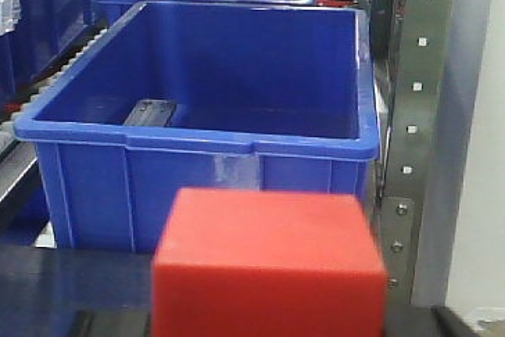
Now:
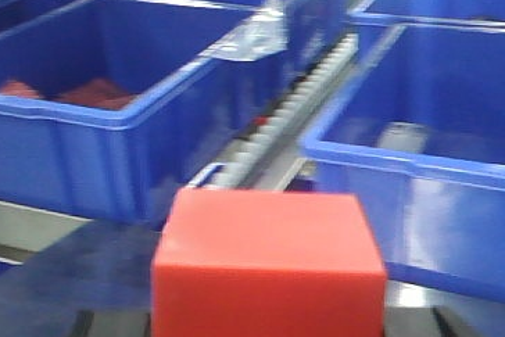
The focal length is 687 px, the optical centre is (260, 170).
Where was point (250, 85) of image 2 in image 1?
out of view
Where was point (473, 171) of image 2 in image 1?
[178, 137]
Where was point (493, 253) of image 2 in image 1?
hidden
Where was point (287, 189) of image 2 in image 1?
[31, 174]
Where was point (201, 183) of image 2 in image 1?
out of view
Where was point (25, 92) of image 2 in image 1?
out of view
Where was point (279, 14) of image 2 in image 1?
out of view
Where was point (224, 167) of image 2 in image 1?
out of view
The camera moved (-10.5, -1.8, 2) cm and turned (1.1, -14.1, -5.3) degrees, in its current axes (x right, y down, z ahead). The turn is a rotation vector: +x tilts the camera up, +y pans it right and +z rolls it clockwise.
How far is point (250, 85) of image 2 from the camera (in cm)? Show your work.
In image 1: out of view, so can't triangulate
Depth: about 107.8 cm
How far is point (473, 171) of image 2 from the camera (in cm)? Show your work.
In image 1: (178, 137)
Lens distortion: small
Corrected for the turn = (178, 137) rotated by (-1.1, 14.1, 5.3) degrees = (350, 151)
Disparity in x = 350 - 473 = -123 px
Pixels from centre = 350 - 260 = 90 px
Depth = (focal length * move right - pixels from centre * move ahead) / disparity = (687 * (-10.5) - 90 * 2) / (-123) = (-7213.5 - 180) / (-123) = -7393.5 / (-123) = 60.1 cm
